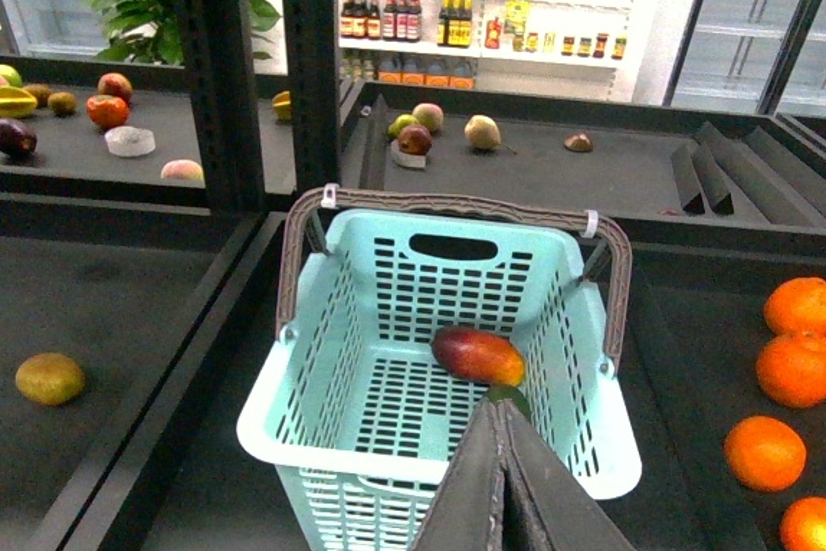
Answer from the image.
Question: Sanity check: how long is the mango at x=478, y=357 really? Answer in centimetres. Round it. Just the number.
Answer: 12

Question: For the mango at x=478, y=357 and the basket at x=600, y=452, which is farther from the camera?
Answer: mango

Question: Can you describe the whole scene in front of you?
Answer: A pale turquoise plastic basket with a brown-wrapped handle sits among dark display bins, holding a red and yellow fruit and a dark green item, with my gripper reaching in from below. Orange fruits sit on the right, a yellowish-green fruit lies on the left, and more assorted fruit is spread across the dark shelves behind. In the background there are lit white shelves with bottles and jars, and a leafy green plant.

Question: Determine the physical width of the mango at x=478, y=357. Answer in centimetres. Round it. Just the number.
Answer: 6

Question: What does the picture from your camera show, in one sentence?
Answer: It shows my gripper over a light turquoise basket with produce inside, set in a store-like display with fruit around it and shelves of bottles and jars behind.

